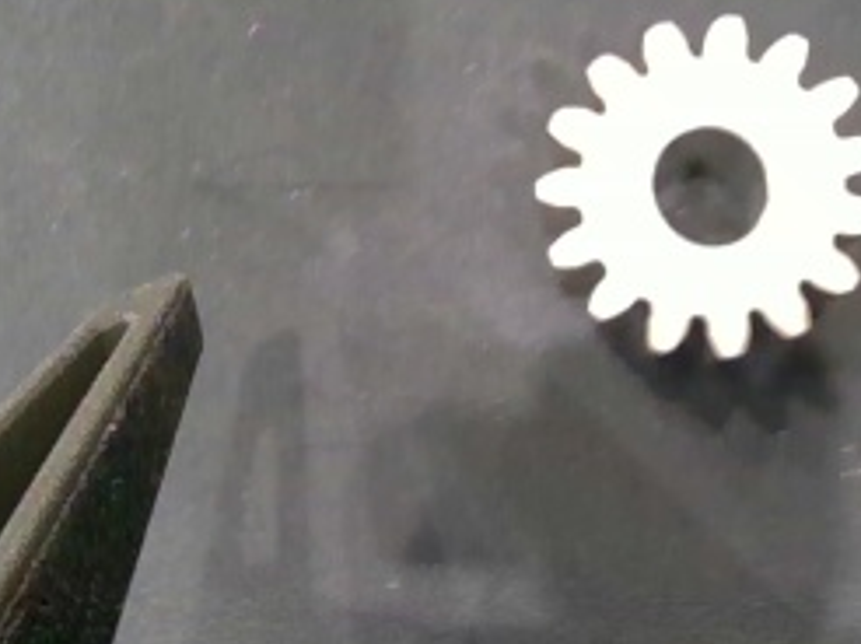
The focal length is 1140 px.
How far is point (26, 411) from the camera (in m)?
0.099
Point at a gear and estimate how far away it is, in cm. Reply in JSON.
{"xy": [729, 92], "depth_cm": 14.1}
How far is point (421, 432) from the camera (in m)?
0.164
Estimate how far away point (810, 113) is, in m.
0.141
